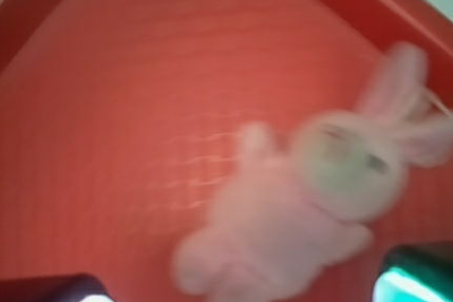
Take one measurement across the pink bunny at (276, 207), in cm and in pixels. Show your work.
Actual size ≈ 12.4 cm
Edge pixels: (175, 281), (430, 95)
Size in pixels = √((430 − 175)² + (281 − 95)²) = 316 px
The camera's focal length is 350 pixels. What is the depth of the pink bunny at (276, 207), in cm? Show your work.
Depth = focal length × actual size / size in pixels = 350 × 12.4 / 316 = 13.7 cm
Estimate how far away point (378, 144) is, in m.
0.134
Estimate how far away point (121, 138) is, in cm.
14.1
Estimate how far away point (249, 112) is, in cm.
14.0
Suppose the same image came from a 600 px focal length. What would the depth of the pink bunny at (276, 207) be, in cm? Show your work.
Depth = focal length × actual size / size in pixels = 600 × 12.4 / 316 = 23.5 cm
